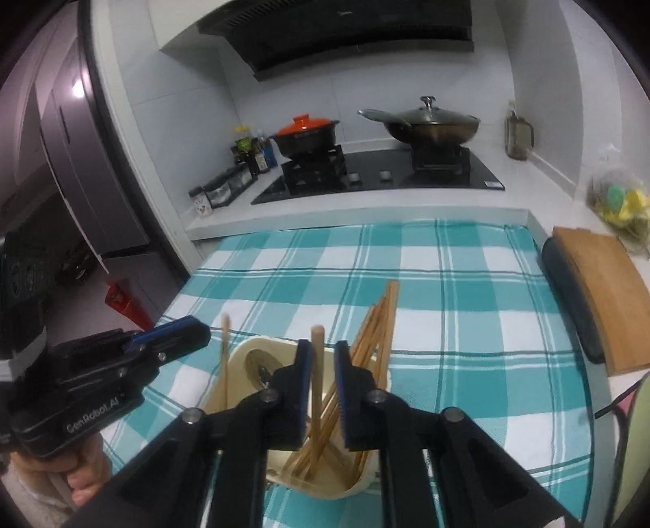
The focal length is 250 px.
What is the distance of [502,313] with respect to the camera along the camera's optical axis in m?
0.318

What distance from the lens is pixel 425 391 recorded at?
0.276 meters

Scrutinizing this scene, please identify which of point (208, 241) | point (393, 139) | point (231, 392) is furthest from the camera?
point (393, 139)

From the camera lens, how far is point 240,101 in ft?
2.995

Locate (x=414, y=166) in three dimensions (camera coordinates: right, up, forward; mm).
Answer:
(289, 351, 670)

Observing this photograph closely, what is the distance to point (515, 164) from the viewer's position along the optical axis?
609mm

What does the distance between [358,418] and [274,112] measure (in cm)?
120.7

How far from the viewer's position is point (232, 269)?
0.595 meters

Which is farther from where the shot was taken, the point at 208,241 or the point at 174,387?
the point at 208,241

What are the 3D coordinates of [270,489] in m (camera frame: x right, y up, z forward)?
(-0.061, -0.255, 0.221)

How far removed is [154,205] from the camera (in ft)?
2.135

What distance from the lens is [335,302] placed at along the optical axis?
0.432 meters

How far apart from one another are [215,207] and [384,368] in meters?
0.845

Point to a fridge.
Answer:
[81, 162]

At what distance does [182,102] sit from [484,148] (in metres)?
1.211

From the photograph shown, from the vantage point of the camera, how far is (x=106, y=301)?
1.273m

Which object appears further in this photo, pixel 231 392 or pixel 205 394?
pixel 205 394

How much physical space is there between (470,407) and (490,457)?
0.258 m
